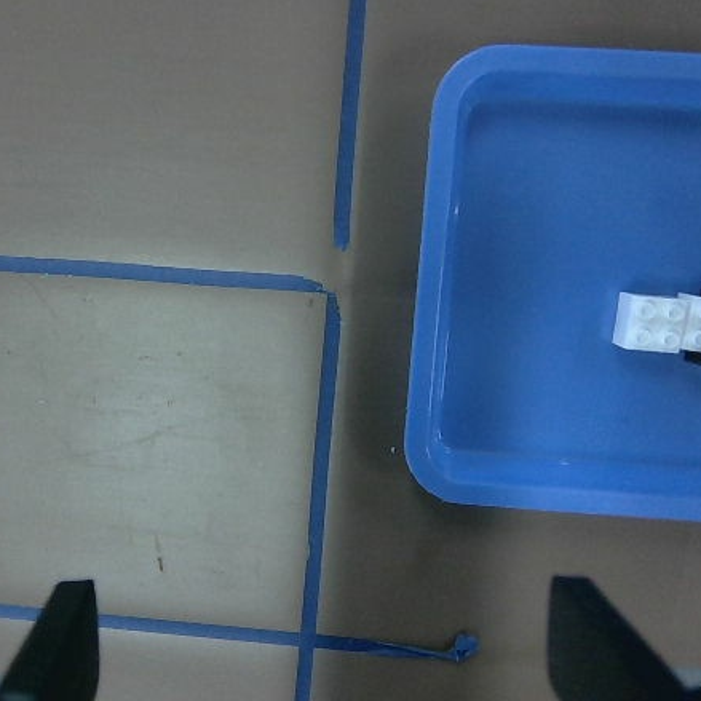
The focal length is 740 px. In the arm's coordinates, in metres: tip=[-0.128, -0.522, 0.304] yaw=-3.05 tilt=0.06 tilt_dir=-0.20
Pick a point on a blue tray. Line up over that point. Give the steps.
Blue tray: pixel (596, 174)
Spot straight below the gripper: (321, 363)
Gap right in the image ≈ 0.166 m
Gap up in the image ≈ 0.113 m
Image right, in the arm's axes = (cos(yaw), sin(yaw)) = (cos(-3.05), sin(-3.05)) = (-0.996, -0.091)
Image up, in the arm's axes = (-sin(yaw), cos(yaw)) = (0.091, -0.996)
Move = gap right × image right + gap up × image up = 0.166 × (-0.996, -0.091) + 0.113 × (0.091, -0.996) = (-0.155, -0.128) m
Target = tip + move = (-0.128, -0.522) + (-0.155, -0.128) = (-0.283, -0.650) m
Distance to move = √((-0.155)² + (-0.128)²) = 0.201 m
Lined up before the move (within 0.02 m)? 0.201 ≥ 0.02, so no
